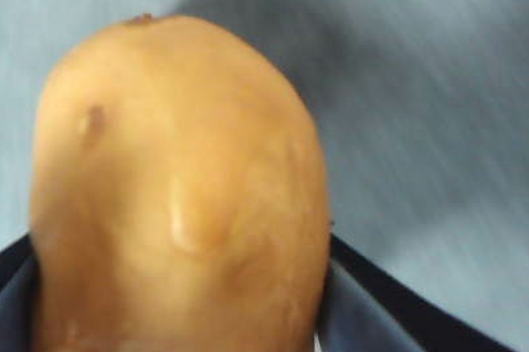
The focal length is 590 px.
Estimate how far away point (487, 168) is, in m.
0.149
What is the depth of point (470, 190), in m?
0.151
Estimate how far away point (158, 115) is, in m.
0.093
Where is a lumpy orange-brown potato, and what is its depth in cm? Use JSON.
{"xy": [181, 207], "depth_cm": 8.7}
